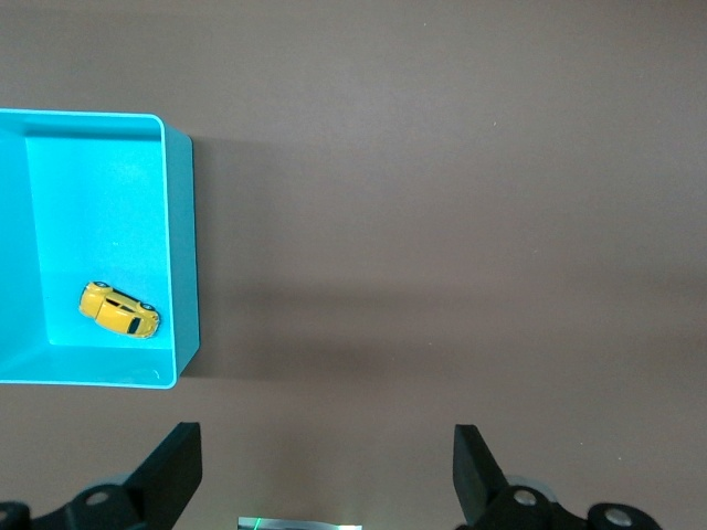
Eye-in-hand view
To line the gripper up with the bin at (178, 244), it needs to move 20.5 centimeters left.
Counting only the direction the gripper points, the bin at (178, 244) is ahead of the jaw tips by 35.6 centimeters.
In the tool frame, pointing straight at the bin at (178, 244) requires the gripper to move up.
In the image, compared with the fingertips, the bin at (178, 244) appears higher.
